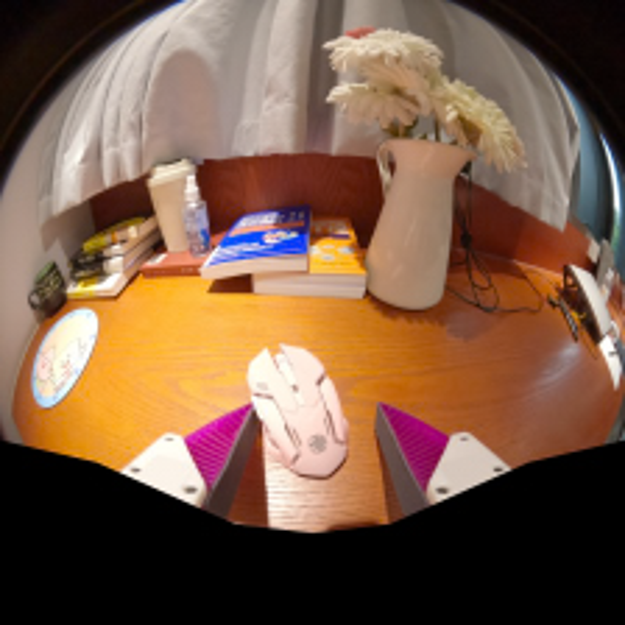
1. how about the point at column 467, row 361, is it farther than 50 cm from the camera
No.
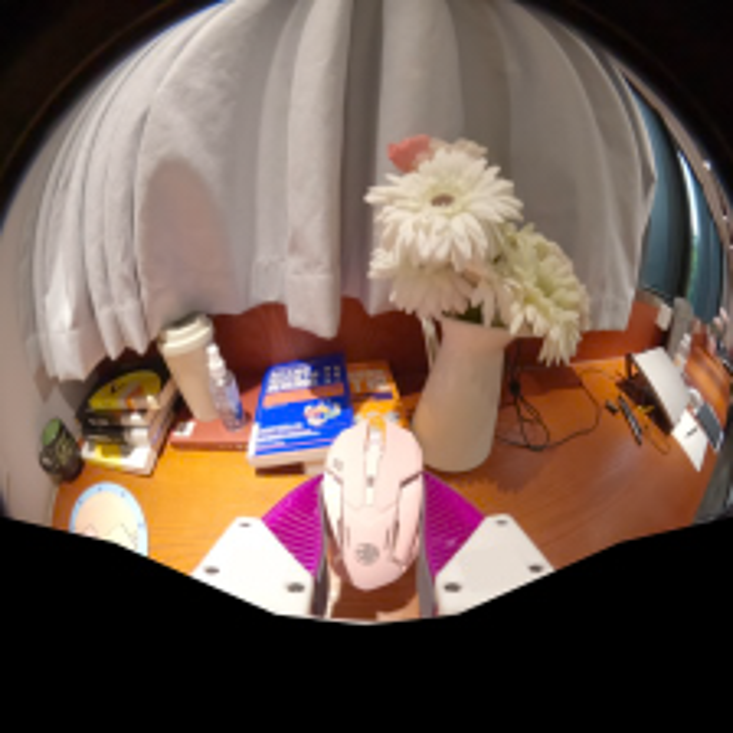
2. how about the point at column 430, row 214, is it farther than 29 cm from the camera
No.
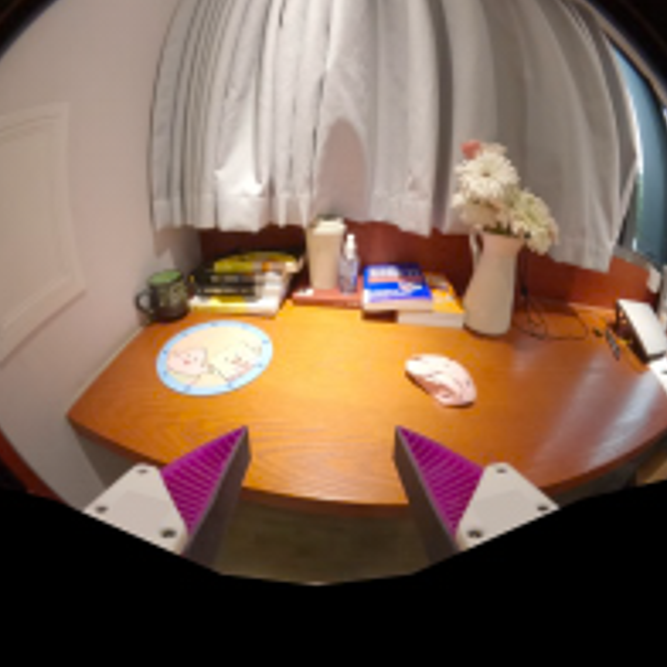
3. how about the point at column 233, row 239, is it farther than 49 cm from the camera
Yes.
